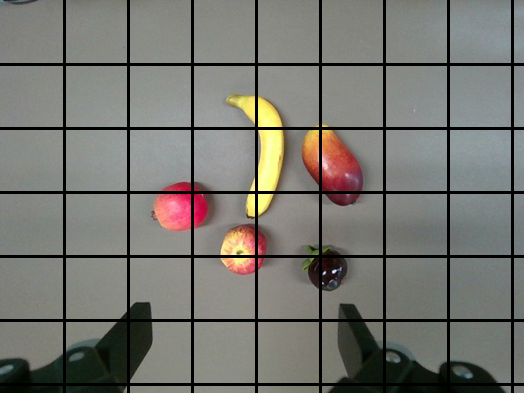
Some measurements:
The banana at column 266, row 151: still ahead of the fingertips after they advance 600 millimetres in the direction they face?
no

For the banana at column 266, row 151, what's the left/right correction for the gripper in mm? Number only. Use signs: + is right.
12

